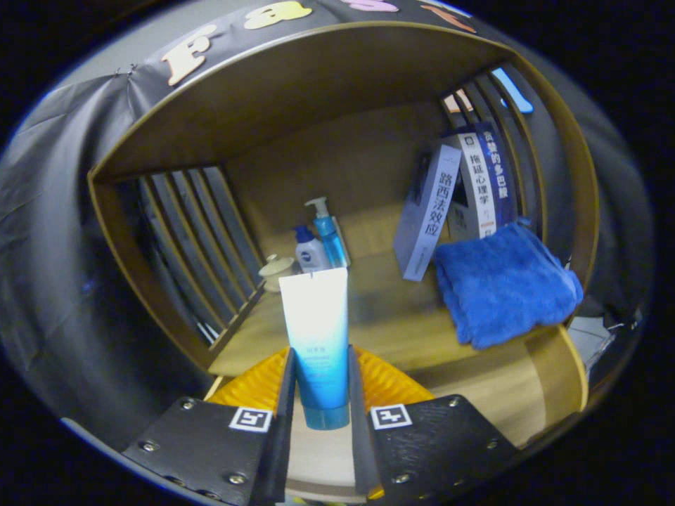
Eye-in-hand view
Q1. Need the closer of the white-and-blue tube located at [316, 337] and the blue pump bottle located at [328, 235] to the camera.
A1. The white-and-blue tube

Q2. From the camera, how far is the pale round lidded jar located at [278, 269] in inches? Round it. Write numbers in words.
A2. Nineteen inches

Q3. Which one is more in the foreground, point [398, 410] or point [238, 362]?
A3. Point [398, 410]

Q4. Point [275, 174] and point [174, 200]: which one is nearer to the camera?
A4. Point [174, 200]

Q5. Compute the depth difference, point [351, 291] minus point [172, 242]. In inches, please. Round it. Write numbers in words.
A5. Four inches

